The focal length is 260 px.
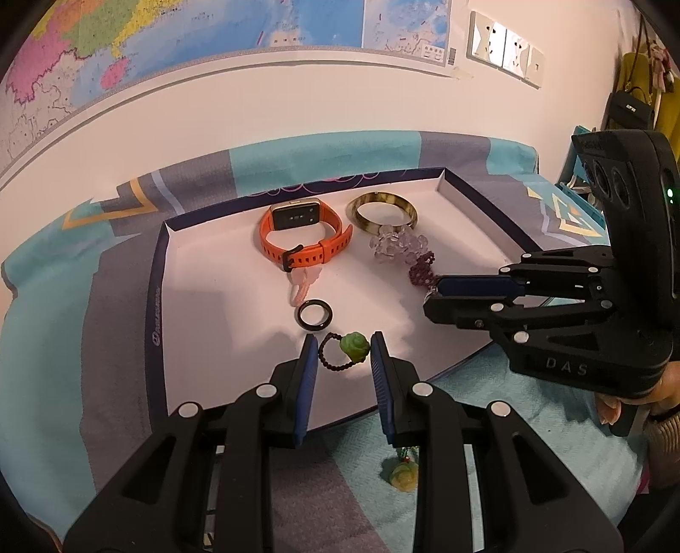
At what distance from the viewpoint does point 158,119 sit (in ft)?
0.621

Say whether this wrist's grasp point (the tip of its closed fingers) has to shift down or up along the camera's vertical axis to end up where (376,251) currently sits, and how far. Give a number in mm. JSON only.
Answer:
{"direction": "up", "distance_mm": 53}

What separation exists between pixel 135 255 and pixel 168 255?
0.191 ft

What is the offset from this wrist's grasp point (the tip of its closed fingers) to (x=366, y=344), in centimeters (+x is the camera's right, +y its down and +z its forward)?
(1.2, 0.0, -0.6)

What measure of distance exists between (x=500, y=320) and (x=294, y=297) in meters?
0.128

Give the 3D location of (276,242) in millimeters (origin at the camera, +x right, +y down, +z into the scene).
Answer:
(-55, -26, 211)

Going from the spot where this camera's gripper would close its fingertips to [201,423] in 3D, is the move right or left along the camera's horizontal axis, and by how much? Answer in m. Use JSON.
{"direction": "left", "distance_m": 0.043}

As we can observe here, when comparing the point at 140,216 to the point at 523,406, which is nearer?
the point at 523,406

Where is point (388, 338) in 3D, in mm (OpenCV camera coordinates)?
(29, 41, 159)

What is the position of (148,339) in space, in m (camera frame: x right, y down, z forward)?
(-0.109, 0.037, 0.114)

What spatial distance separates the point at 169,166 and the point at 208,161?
48 mm

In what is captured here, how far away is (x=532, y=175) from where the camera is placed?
0.393 m

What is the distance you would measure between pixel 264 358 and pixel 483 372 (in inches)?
5.43

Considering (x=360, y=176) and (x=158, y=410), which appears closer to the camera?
(x=158, y=410)

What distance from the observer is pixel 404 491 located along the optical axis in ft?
0.314

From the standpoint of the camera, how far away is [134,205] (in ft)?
0.723

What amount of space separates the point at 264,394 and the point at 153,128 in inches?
11.42

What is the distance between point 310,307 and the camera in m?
0.170

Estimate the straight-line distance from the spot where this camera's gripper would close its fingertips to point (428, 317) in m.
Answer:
0.061

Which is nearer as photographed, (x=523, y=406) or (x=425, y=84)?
(x=523, y=406)

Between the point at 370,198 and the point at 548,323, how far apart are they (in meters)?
0.204

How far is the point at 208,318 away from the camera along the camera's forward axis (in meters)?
0.159

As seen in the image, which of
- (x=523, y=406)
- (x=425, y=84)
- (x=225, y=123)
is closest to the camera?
(x=523, y=406)

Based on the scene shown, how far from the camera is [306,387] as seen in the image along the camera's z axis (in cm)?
8.8

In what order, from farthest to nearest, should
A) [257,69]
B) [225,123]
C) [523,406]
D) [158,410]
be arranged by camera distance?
[225,123] → [257,69] → [523,406] → [158,410]

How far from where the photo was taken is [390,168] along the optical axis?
0.335 metres

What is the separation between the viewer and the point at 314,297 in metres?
0.177
